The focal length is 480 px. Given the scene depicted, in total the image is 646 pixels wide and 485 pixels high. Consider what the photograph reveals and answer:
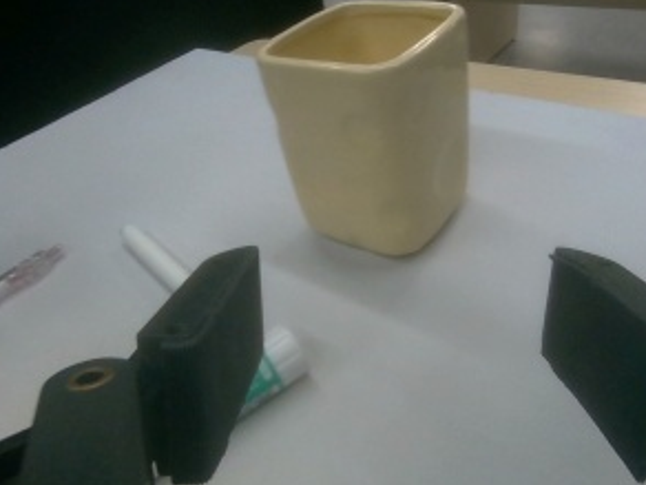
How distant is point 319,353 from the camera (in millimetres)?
232

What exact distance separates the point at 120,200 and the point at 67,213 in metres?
0.041

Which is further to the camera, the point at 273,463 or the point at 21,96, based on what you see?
the point at 21,96

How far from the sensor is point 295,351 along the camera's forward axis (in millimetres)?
210

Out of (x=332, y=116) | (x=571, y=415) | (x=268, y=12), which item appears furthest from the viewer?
(x=268, y=12)

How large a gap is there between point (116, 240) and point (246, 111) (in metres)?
0.179

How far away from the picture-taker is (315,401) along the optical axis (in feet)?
0.699

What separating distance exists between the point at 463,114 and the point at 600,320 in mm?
189

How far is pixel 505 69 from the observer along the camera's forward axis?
46.4cm

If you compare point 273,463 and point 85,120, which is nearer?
point 273,463

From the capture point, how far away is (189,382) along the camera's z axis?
0.227ft

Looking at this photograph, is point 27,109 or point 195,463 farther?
point 27,109

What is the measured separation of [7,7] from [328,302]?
884 mm

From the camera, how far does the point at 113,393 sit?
0.064m

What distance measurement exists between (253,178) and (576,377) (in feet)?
1.000

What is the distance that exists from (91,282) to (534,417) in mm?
263

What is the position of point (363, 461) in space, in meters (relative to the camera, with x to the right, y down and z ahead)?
(0.017, 0.087, 0.188)

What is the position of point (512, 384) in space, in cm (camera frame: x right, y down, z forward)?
(8.1, 6.0, 19.8)

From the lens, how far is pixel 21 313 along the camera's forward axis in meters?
0.301

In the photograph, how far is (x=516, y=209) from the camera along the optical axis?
0.913ft

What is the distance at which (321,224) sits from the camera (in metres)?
0.281

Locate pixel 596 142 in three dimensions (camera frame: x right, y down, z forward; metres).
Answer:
(0.185, -0.068, 0.312)

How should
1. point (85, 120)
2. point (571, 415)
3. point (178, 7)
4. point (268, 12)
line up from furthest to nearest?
point (268, 12), point (178, 7), point (85, 120), point (571, 415)
